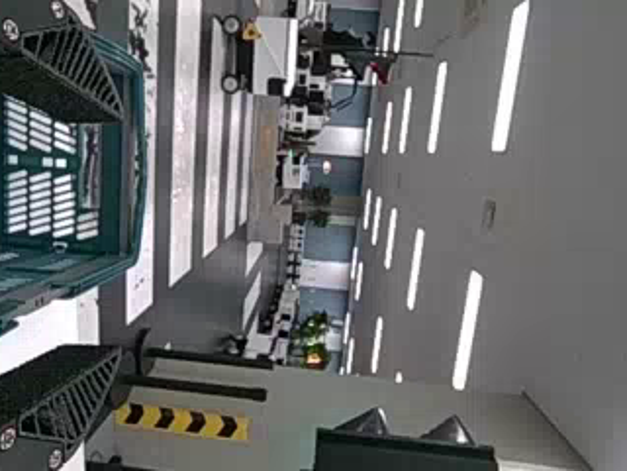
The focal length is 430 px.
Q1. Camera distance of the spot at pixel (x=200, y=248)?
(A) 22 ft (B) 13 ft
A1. B

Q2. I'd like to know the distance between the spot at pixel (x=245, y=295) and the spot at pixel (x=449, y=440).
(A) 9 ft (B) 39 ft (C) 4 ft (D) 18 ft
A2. D

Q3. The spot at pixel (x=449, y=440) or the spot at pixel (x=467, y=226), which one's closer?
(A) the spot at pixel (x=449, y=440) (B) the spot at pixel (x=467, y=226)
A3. A

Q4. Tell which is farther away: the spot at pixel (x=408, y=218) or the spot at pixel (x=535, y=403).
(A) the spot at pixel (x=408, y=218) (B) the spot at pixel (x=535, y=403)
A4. A

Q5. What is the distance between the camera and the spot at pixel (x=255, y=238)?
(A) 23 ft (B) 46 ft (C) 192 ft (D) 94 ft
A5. A

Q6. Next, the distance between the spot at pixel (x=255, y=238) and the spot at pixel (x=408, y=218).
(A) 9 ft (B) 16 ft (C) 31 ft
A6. A

